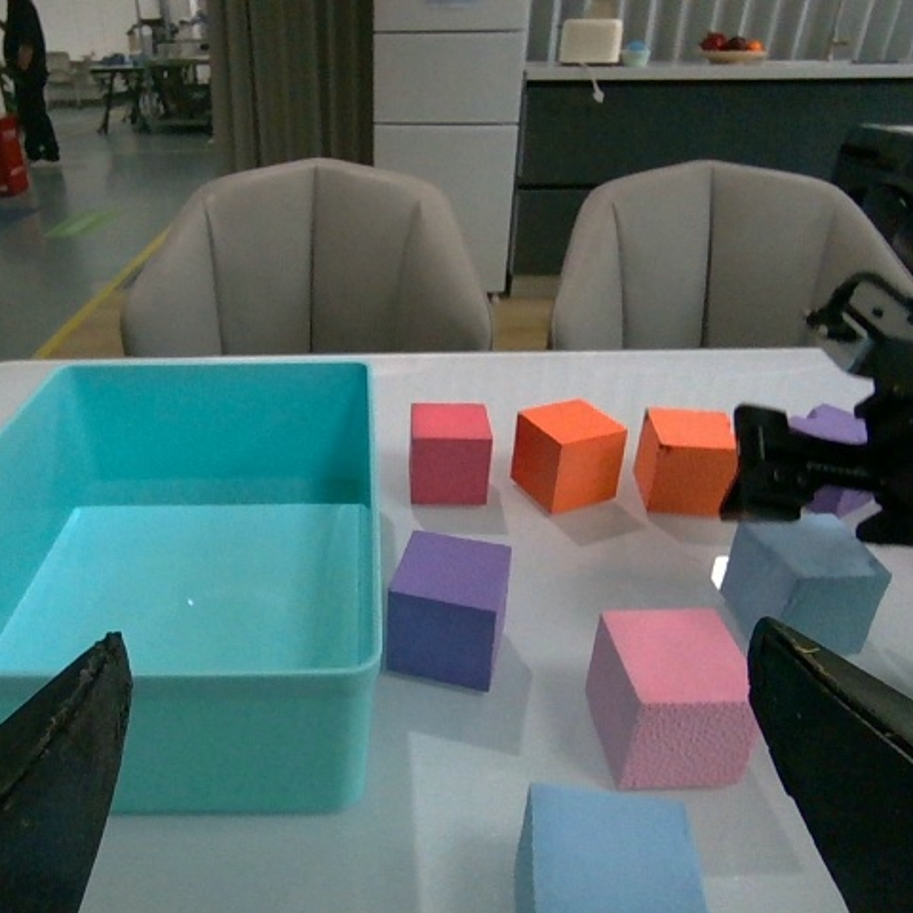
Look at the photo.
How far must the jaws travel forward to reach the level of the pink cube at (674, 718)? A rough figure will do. 0.16 metres.
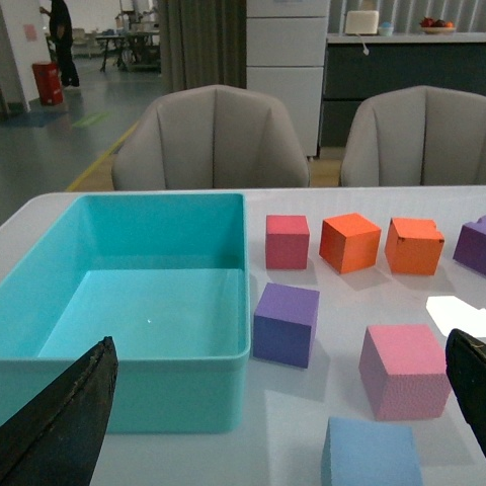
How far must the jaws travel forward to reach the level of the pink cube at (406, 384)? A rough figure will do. 0.16 metres.
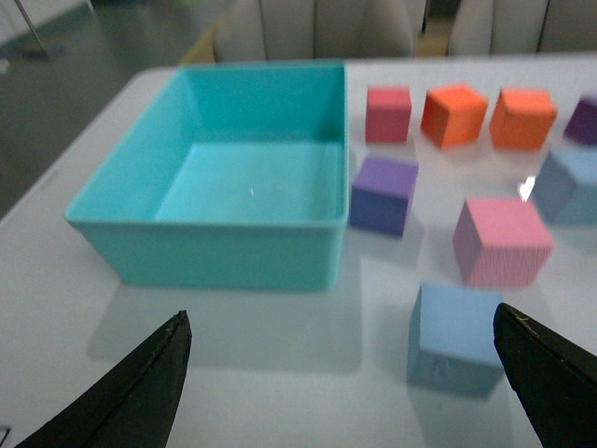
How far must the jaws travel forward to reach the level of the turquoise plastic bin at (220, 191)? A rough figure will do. 0.36 metres.
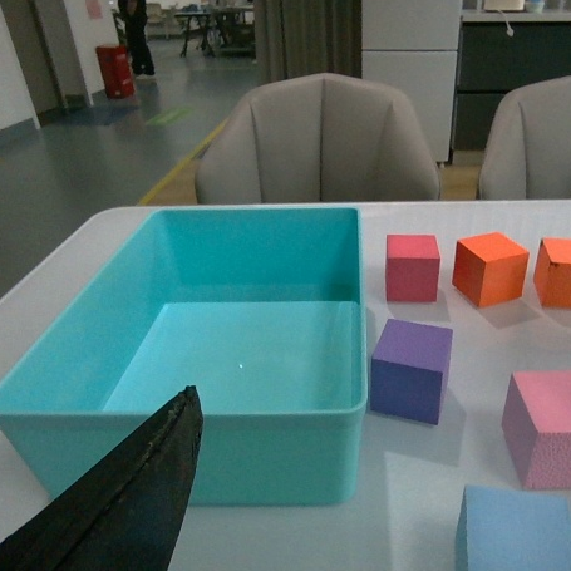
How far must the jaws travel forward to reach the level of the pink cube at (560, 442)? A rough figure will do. 0.16 metres.
